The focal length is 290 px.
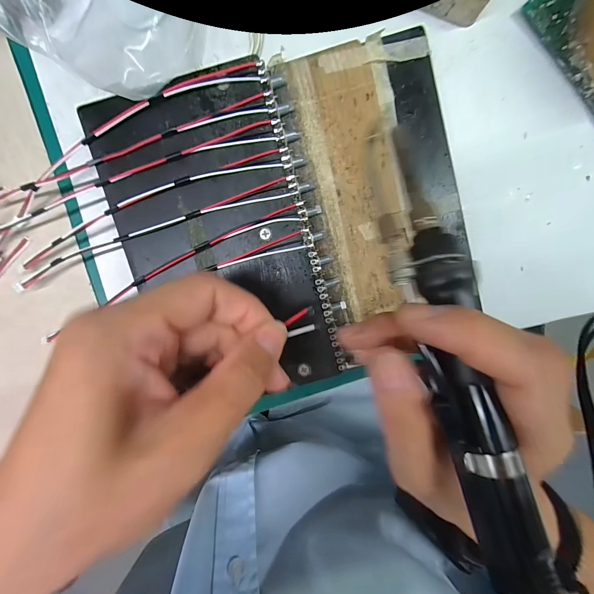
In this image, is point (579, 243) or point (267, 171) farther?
point (579, 243)

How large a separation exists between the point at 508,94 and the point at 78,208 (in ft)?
1.04

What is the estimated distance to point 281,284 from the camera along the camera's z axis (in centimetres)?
18.8

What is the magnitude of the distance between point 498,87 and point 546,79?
31mm

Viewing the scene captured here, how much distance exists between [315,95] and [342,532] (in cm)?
30.6

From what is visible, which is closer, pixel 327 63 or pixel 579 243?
pixel 327 63

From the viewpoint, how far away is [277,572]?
19.3 cm

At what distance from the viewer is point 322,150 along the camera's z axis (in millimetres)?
194

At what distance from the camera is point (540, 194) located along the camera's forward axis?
21.2cm

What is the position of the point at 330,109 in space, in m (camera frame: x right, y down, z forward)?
(0.022, -0.125, 0.191)

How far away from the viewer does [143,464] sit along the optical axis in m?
0.09

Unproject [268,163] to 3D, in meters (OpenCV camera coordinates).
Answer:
(-0.018, -0.084, 0.180)

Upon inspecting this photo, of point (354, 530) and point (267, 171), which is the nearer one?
point (267, 171)

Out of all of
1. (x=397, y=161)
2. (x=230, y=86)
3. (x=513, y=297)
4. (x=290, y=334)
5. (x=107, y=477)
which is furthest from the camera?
(x=513, y=297)

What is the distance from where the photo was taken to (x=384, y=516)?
207 millimetres

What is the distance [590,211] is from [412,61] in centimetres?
16.9

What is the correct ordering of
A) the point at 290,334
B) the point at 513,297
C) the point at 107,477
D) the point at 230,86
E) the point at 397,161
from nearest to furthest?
1. the point at 107,477
2. the point at 290,334
3. the point at 230,86
4. the point at 397,161
5. the point at 513,297

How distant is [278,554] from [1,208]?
313 mm

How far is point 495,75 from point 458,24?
0.140ft

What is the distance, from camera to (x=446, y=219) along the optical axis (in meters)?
0.20

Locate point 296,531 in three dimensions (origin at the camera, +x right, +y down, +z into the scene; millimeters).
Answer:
(-1, 182, 223)

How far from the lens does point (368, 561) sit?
0.18m

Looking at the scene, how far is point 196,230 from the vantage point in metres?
0.18
